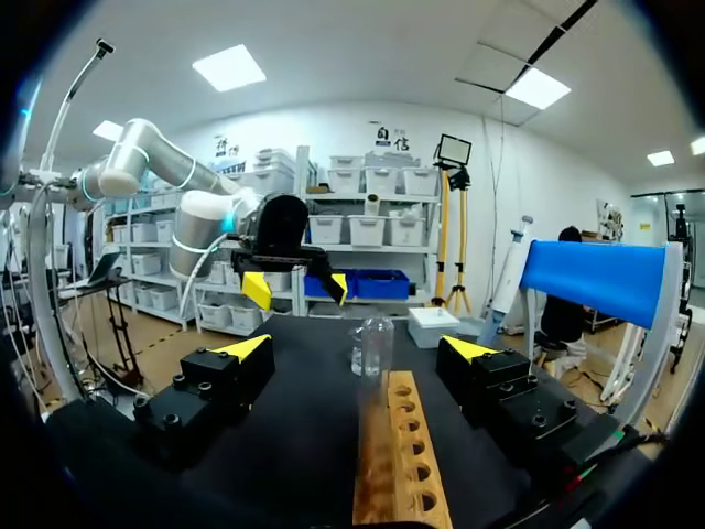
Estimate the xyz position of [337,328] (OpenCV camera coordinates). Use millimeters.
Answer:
(-56, 207, 646)

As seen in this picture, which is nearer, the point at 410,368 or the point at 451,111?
the point at 410,368

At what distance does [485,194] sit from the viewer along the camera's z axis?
90.10 inches

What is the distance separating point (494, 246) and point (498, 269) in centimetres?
27.8

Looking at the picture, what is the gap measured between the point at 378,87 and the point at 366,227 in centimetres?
159.9

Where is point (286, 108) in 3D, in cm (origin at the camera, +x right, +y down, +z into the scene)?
(-84.8, -179.3, 230.5)

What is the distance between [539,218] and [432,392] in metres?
3.016

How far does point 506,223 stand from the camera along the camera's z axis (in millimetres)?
2299

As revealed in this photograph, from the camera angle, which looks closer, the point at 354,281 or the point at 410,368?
the point at 410,368

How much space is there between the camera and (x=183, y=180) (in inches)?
19.87

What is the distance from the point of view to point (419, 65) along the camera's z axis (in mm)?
1535

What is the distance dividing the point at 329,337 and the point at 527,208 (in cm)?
287.4

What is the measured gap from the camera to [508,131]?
221.1 cm

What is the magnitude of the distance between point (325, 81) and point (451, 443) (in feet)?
8.797

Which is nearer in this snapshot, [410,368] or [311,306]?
[410,368]

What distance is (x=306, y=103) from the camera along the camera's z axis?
2.290 meters

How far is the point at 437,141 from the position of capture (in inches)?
89.48

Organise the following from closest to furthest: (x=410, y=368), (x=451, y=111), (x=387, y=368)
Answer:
(x=387, y=368) → (x=410, y=368) → (x=451, y=111)

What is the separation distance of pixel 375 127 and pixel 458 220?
1.371 metres

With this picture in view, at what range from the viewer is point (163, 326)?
1.923m

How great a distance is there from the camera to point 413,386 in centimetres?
24.4

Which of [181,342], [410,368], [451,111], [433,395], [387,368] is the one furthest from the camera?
[451,111]

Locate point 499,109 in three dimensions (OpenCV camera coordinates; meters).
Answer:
(1.697, -1.755, 1.966)
